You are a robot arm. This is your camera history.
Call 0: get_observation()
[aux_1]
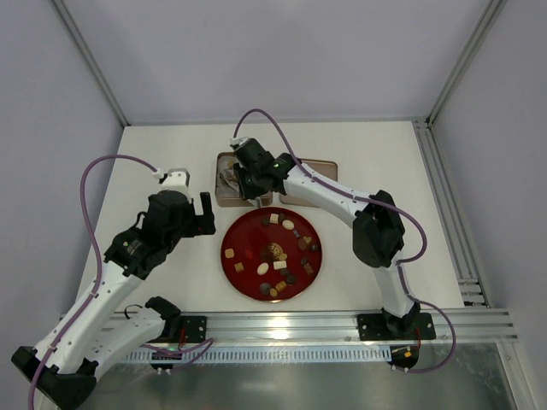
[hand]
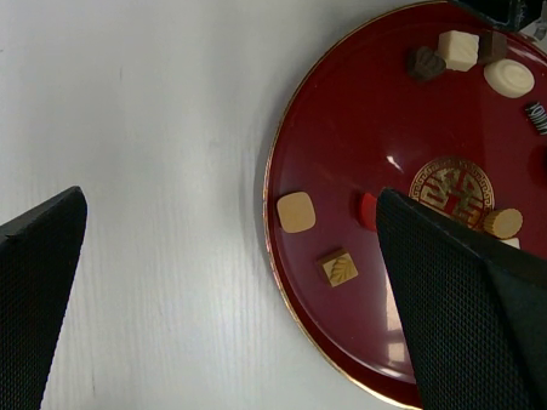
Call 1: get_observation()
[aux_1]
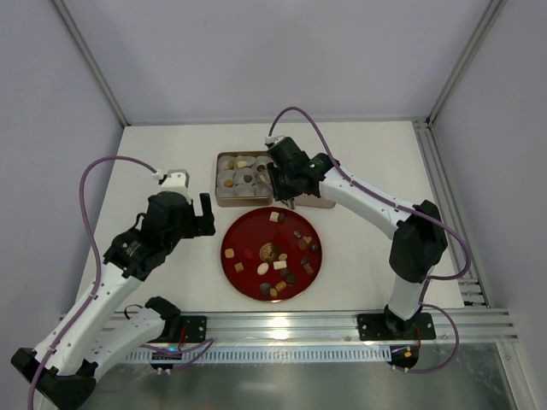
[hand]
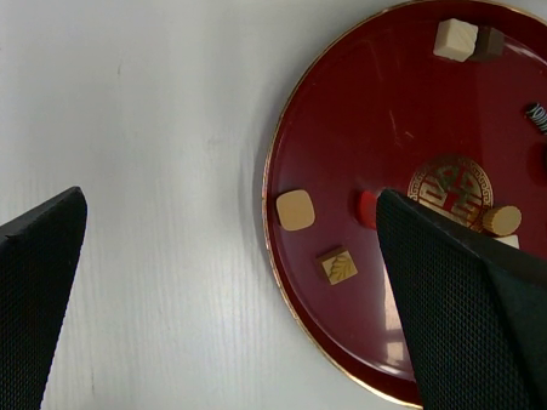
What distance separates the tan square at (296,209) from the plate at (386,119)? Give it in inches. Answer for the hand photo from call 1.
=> 3.9
